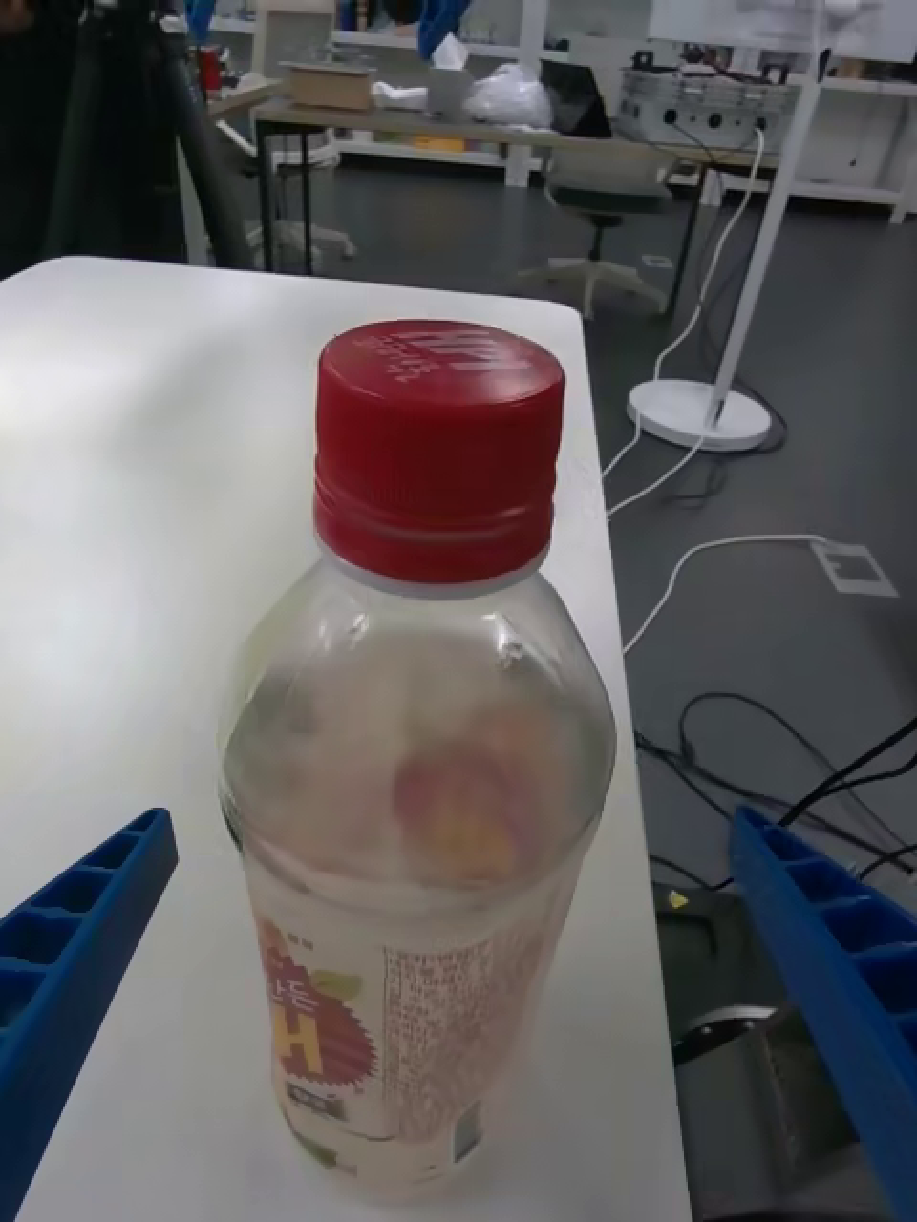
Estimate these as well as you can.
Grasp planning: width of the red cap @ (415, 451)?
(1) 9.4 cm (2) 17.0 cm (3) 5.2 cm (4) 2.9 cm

4

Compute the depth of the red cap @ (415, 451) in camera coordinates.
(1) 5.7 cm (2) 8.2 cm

2

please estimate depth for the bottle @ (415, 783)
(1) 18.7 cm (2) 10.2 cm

2

